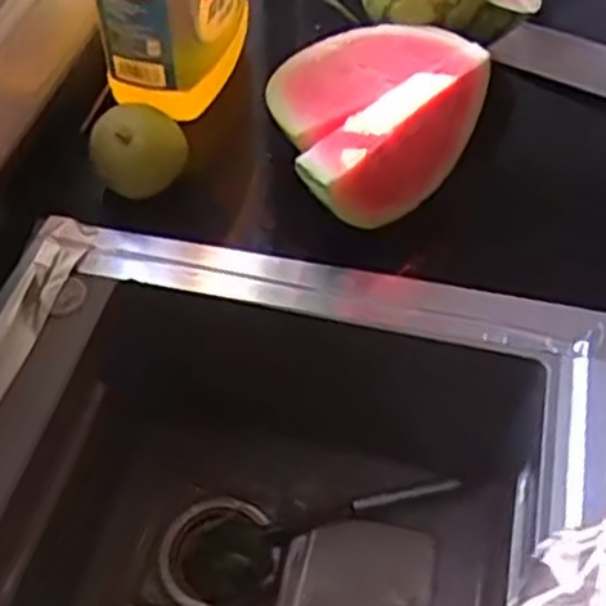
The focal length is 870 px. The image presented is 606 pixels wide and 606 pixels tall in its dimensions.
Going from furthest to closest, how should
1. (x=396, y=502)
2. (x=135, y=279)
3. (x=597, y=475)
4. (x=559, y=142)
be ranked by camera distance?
(x=559, y=142) → (x=396, y=502) → (x=135, y=279) → (x=597, y=475)

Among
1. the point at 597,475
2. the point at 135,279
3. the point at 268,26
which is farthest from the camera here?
the point at 268,26

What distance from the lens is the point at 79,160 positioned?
0.816 m

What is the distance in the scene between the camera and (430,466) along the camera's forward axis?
33.00 inches

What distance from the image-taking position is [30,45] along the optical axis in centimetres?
74.9

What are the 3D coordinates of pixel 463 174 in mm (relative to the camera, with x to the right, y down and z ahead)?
(190, -153, 1017)

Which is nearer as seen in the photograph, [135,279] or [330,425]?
[135,279]

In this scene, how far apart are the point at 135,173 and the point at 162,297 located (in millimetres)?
110

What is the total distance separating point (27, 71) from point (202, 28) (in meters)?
0.157

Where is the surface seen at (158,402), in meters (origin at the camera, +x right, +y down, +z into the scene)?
(-0.136, 0.093, 0.835)

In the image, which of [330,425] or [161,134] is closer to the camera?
[161,134]

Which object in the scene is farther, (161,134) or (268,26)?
(268,26)

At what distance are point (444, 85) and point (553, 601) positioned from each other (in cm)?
46.8

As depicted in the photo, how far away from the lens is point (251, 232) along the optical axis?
907 millimetres

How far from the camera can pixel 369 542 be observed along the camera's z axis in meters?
0.812

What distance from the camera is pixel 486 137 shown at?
3.164 feet

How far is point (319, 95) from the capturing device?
0.766 m

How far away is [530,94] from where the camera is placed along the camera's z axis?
89.6cm

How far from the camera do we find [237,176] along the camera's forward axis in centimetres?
90.0

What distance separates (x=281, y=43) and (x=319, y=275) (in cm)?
64.2

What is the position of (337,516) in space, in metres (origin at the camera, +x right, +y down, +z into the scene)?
(0.033, 0.202, 0.834)

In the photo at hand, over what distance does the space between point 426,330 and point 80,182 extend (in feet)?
1.180

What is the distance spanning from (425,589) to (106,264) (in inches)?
15.76
